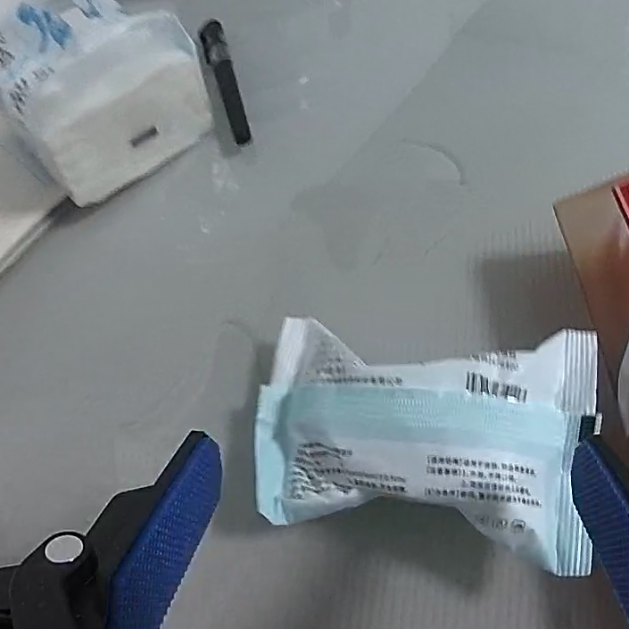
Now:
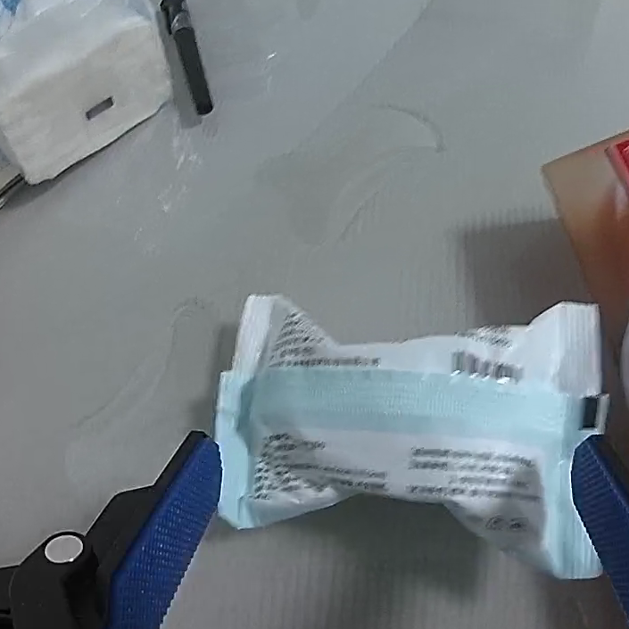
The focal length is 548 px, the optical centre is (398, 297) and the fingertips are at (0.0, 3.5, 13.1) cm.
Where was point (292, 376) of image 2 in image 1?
[325, 391]
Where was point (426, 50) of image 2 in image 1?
[451, 84]
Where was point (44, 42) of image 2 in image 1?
[93, 76]
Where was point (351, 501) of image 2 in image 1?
[373, 502]
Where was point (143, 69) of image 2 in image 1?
[185, 101]
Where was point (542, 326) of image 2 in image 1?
[547, 351]
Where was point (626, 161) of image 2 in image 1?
out of view
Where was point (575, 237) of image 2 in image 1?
[580, 269]
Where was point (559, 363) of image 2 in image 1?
[562, 384]
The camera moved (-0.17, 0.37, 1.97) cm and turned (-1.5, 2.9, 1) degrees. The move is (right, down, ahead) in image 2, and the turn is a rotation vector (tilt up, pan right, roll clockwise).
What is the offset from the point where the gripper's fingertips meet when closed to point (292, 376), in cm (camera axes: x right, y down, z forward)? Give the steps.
Match in image 1: (325, 391)
Lens distortion: small
Without the rotation = (325, 391) rotated by (1.5, -2.9, -1) degrees = (298, 378)
Shift in x = 298 - 292 = 6 px, too small to triangulate
Depth by eye ~ 13.8 cm
Right of the camera = (x - centre x) * depth / focal length = (292 - 398) * 13.8 / 548 = -2.7 cm
Down from the camera = (y - centre y) * depth / focal length = (376 - 297) * 13.8 / 548 = 2.0 cm
Offset = (right, down, depth) - fingertips = (-2.7, 2.0, 13.8) - (0.0, 3.5, 13.1) = (-2.7, -1.5, 0.7) cm
Would closing now pinch that exact spot? maybe
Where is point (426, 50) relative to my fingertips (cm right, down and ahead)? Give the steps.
Match in image 1: (451, 84)
Lens distortion: too large to triangulate
Depth by eye ~ 27.0 cm
Right of the camera ~ 1.5 cm
Down from the camera ~ -13.1 cm
Offset = (right, down, depth) - fingertips = (1.5, -13.1, 27.0) - (0.0, 3.5, 13.1) = (1.5, -16.6, 13.9) cm
Would closing now pinch that exact spot? no
